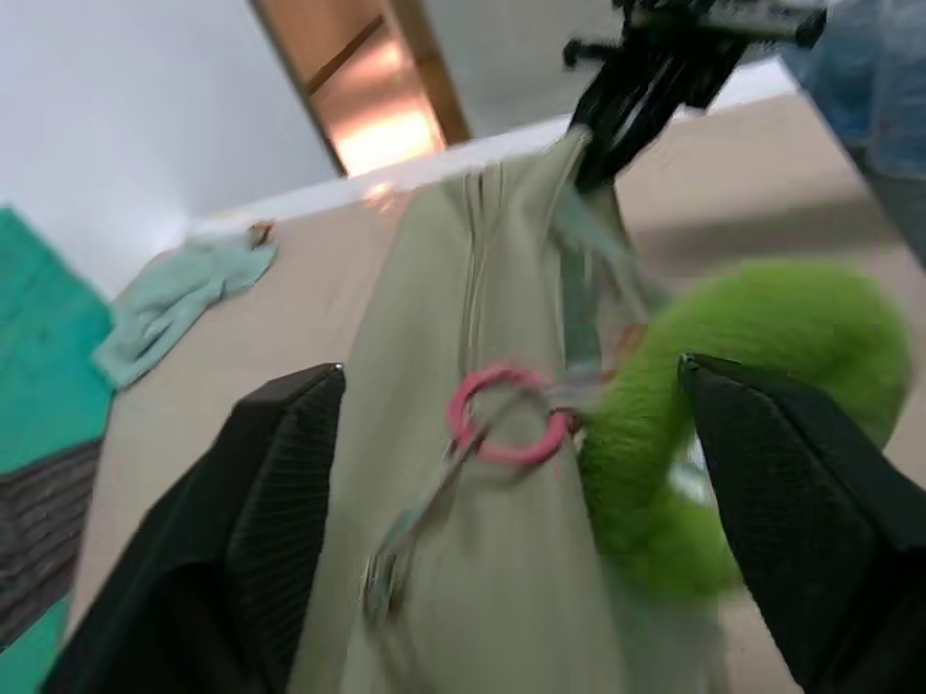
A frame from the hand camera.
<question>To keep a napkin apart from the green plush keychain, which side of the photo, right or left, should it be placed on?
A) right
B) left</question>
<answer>B</answer>
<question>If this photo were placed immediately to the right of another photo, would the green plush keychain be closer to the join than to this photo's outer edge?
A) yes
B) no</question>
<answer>B</answer>
